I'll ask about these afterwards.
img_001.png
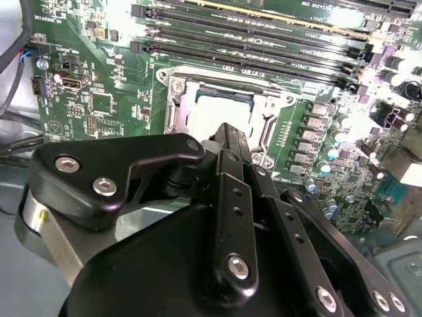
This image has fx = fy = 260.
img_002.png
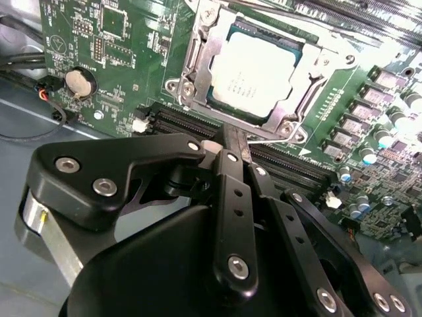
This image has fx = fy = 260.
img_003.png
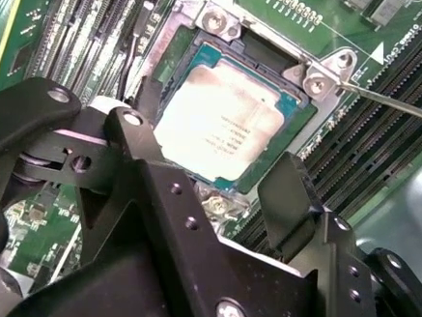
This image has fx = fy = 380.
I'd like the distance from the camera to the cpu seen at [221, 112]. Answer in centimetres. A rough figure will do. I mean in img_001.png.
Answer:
I'd estimate 19 centimetres.
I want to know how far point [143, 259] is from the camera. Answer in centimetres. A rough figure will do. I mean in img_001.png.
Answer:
About 6 centimetres from the camera.
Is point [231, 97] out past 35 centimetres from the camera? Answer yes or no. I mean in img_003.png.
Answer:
no
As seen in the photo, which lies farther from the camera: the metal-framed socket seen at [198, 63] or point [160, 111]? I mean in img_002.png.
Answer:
Point [160, 111] is further.
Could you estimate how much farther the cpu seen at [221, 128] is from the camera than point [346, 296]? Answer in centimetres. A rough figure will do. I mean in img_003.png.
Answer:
Estimated 7 centimetres.
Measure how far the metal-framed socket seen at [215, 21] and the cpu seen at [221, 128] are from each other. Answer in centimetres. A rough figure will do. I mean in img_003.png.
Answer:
Just about 4 centimetres.
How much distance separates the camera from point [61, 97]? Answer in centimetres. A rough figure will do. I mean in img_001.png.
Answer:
I'd say 20 centimetres.
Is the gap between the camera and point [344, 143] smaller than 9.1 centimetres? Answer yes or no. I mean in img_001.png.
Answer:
no
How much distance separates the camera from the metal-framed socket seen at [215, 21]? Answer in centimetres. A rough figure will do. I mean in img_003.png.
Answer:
About 14 centimetres from the camera.
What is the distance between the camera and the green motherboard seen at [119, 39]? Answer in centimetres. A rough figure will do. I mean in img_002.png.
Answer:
Maybe 17 centimetres.
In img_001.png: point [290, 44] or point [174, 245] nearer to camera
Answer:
Point [174, 245] is nearer.
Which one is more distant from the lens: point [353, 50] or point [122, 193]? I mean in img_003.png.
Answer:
Point [353, 50] is the more distant one.
